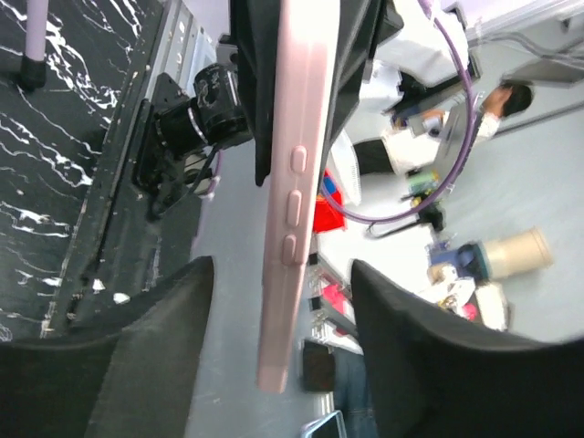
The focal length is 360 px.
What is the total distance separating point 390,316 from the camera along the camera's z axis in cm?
9.7

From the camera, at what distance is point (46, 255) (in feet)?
0.956

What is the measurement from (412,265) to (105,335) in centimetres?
234.1

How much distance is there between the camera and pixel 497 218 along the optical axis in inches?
94.41

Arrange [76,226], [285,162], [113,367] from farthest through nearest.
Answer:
[76,226] → [285,162] → [113,367]

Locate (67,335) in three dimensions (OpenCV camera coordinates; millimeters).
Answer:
(-43, 23, 70)

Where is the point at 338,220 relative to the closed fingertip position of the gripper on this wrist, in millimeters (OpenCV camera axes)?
(134, -22, 734)

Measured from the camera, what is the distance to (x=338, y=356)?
1.015 metres

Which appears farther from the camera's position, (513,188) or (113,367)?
(513,188)

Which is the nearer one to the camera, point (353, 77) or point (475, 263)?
point (353, 77)

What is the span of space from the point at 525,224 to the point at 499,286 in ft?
1.510

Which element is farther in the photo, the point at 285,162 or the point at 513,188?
the point at 513,188

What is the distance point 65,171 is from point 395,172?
96.20 inches

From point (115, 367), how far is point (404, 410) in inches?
2.61

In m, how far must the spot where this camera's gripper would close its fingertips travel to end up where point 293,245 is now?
0.048

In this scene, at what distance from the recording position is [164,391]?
3.62 inches

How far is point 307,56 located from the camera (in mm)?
82

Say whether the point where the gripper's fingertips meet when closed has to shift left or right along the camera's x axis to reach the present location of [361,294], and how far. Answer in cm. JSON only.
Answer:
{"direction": "right", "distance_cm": 3.0}

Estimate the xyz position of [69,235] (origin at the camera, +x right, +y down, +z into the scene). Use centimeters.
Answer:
(-19.2, 1.2, 31.5)

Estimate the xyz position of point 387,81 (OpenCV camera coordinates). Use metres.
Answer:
(0.132, -0.182, 0.460)

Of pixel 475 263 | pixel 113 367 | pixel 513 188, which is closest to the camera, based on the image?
pixel 113 367

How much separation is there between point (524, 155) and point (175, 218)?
279.4 cm

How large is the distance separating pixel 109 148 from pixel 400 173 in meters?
2.410

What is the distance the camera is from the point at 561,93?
8.493ft

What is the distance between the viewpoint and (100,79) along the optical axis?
39.8 centimetres

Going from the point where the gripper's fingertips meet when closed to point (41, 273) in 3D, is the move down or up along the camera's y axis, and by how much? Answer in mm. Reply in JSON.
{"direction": "down", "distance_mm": 23}

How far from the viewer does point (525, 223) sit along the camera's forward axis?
2.326m
